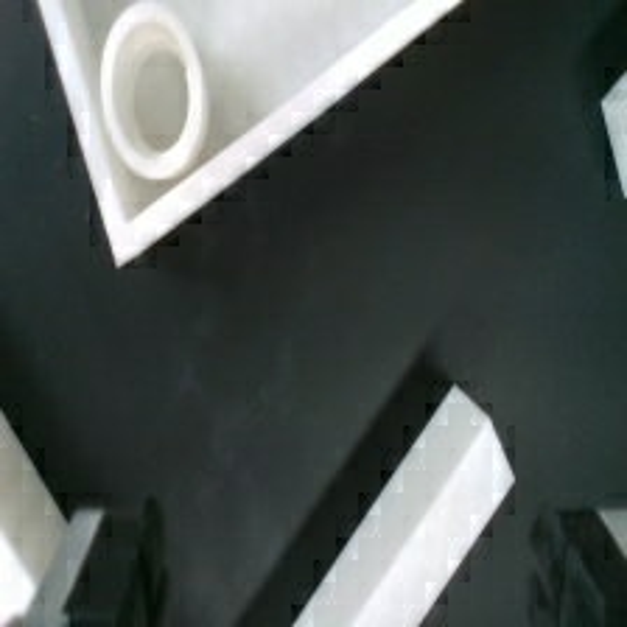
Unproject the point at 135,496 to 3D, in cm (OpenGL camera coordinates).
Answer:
(-7.6, -4.4, -18.5)

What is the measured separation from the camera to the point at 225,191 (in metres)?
0.181

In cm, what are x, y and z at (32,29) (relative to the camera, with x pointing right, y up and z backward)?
(-10.6, 5.8, -16.3)

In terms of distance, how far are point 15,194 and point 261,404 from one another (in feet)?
0.343

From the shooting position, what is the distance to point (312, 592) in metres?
0.203

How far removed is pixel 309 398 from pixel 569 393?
5.16 inches

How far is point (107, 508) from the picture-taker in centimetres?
18.4

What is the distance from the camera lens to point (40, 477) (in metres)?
0.178

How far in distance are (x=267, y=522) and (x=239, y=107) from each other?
0.101 metres

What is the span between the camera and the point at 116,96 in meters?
0.146

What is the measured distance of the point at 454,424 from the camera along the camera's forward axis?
191mm

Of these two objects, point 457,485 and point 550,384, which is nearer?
point 457,485

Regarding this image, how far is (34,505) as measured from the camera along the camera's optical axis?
0.171 m

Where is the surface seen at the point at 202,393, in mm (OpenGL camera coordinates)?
(-49, -20, -187)

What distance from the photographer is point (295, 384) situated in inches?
7.62

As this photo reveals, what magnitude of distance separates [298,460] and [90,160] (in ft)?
0.348

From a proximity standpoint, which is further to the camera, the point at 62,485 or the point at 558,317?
the point at 558,317

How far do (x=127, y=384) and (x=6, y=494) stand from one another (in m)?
0.046

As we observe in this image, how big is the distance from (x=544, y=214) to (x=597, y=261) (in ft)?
0.108

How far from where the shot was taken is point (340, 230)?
191mm

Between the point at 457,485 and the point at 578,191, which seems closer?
the point at 457,485
